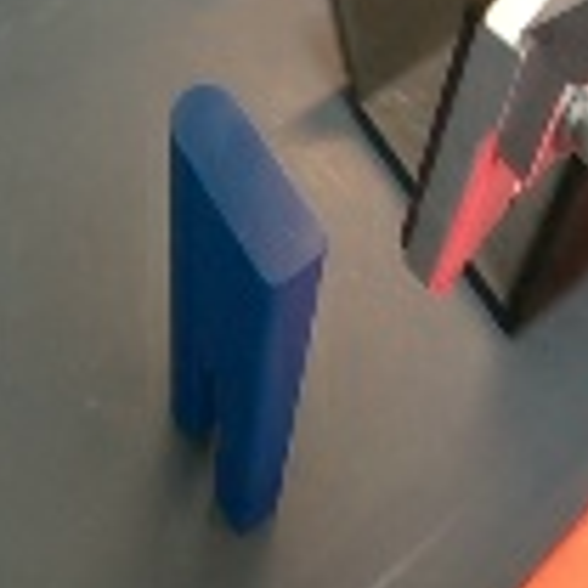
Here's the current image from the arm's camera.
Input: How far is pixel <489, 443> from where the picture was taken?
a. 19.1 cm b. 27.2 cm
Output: b
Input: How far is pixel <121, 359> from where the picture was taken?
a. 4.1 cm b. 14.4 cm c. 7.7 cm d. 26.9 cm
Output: d
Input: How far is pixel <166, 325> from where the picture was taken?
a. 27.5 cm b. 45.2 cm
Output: a
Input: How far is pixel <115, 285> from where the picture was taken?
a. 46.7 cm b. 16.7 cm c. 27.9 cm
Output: c
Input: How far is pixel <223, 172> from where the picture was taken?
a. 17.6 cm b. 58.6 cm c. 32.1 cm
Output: a
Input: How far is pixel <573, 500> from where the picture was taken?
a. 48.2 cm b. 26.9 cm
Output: b
